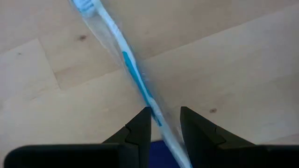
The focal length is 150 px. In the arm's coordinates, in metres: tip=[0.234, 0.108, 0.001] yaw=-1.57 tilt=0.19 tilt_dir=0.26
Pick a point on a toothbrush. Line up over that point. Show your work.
Toothbrush: at (126, 60)
Going straight down, the gripper lands at: (164, 110)
Offset right in the picture ≈ -0.027 m
Offset up in the picture ≈ 0.036 m
Picture right, in the arm's axes = (cos(yaw), sin(yaw)) = (cos(-1.57), sin(-1.57)) = (0.001, -1.000)
Picture up, in the arm's axes = (-sin(yaw), cos(yaw)) = (1.000, 0.001)
Move = offset right * picture right + offset up * picture up = -0.027 * (0.001, -1.000) + 0.036 * (1.000, 0.001) = (0.036, 0.027) m
Goal = tip + move = (0.234, 0.108) + (0.036, 0.027) = (0.270, 0.135) m
Length of the move = sqrt(0.036^2 + 0.027^2) = 0.045 m
Lined up before the move (within 0.02 m)? 0.045 >= 0.02, so no
